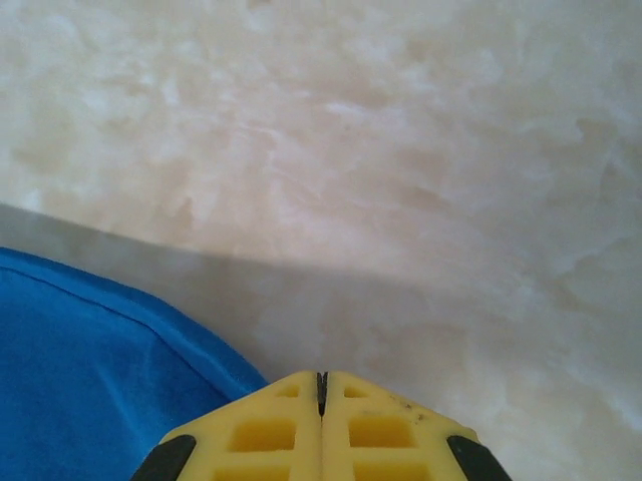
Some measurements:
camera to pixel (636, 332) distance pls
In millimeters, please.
139 millimeters

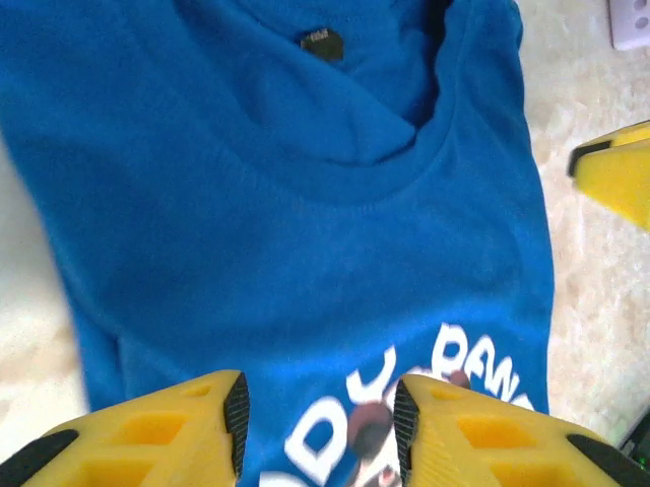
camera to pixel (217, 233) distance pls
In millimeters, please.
142 millimeters

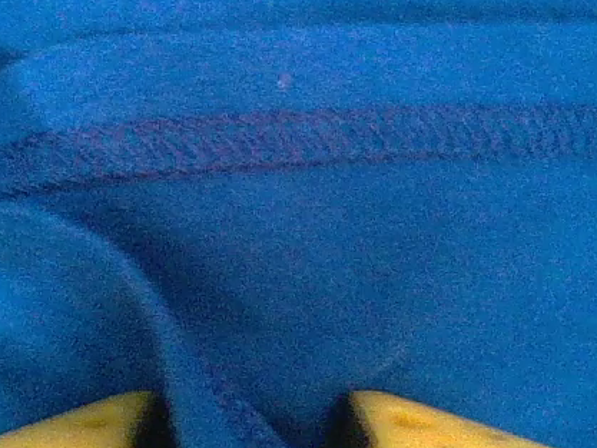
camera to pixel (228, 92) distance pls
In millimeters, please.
77 millimeters

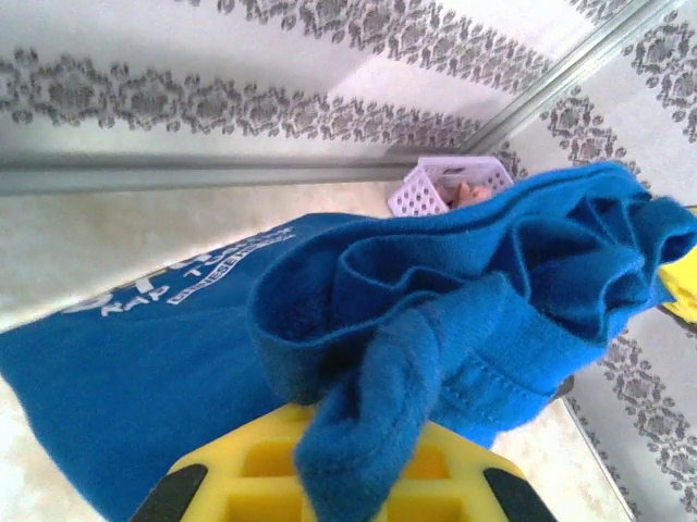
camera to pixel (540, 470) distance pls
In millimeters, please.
546 millimeters

